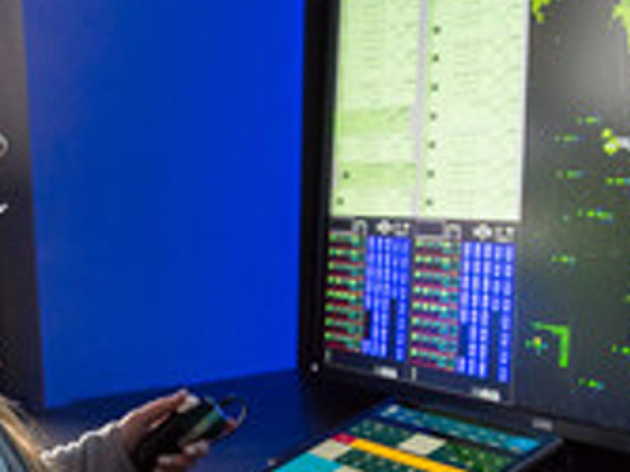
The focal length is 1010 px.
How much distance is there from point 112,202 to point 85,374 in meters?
0.27

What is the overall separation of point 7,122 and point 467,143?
76 cm

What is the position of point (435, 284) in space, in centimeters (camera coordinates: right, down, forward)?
(14, 6, 120)

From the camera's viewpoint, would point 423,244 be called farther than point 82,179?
No

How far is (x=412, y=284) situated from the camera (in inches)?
48.3

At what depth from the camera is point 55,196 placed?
1.53 metres

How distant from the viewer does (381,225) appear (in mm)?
1275

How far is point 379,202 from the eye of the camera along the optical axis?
128cm

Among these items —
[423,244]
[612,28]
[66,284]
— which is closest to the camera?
[612,28]

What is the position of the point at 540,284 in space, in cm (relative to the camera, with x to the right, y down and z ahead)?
(24, 5, 108)

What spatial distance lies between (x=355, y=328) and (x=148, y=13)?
2.11 feet

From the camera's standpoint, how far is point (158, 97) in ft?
5.31

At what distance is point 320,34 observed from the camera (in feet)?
5.51

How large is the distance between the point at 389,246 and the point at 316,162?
0.81 feet

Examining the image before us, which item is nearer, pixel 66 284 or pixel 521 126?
pixel 521 126

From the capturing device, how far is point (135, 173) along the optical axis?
5.26 ft

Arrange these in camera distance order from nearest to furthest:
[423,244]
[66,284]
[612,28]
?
[612,28] < [423,244] < [66,284]

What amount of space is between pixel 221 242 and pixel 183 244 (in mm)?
73

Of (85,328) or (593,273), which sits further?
(85,328)

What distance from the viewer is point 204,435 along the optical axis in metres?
1.05

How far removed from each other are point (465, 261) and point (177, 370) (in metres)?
0.68

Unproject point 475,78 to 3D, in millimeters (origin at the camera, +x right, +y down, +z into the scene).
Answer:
(183, -181, 1163)

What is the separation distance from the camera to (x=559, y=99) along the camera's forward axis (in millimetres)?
1071
